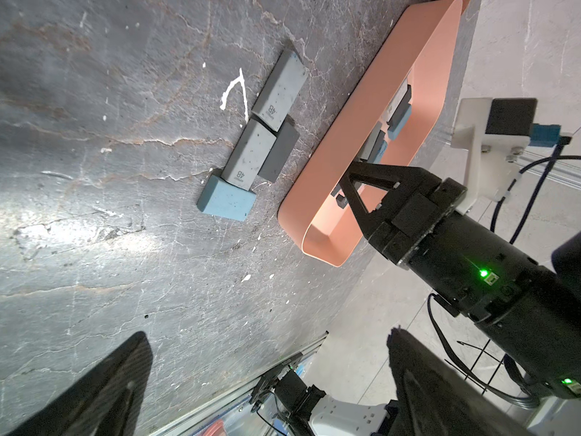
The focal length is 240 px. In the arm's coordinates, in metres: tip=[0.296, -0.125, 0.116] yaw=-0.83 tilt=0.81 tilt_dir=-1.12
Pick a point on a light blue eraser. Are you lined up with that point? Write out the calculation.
Light blue eraser: pixel (224, 200)
Where the gripper would land if lowered straight down: (153, 217)
Error right in the picture ≈ 0.045 m
Error up in the picture ≈ -0.007 m, ignoring height (the point only appears above the landing spot because of the viewpoint)
Picture right, in the arm's axes = (cos(yaw), sin(yaw)) = (cos(-0.83), sin(-0.83)) = (0.675, -0.738)
Picture up, in the arm's axes = (-sin(yaw), cos(yaw)) = (0.738, 0.675)
Move = error right × picture right + error up × picture up = 0.045 × (0.675, -0.738) + (-0.007) × (0.738, 0.675) = (0.025, -0.038) m
Goal = tip + move = (0.296, -0.125) + (0.025, -0.038) = (0.321, -0.163) m
Length of the move = √(0.025² + (-0.038)²) = 0.045 m
Lined up (within 0.02 m)? 0.045 ≥ 0.02, so no
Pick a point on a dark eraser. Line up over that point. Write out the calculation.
Dark eraser: pixel (287, 137)
Where the gripper would land if lowered straight down: (153, 217)
Error right in the picture ≈ 0.108 m
Error up in the picture ≈ 0.019 m
Picture right, in the arm's axes = (cos(yaw), sin(yaw)) = (cos(-0.83), sin(-0.83)) = (0.675, -0.738)
Picture up, in the arm's axes = (-sin(yaw), cos(yaw)) = (0.738, 0.675)
Move = error right × picture right + error up × picture up = 0.108 × (0.675, -0.738) + 0.019 × (0.738, 0.675) = (0.087, -0.067) m
Goal = tip + move = (0.296, -0.125) + (0.087, -0.067) = (0.383, -0.192) m
Length of the move = √(0.087² + (-0.067)²) = 0.110 m
Already lined up (within 0.02 m)? 0.110 ≥ 0.02, so no
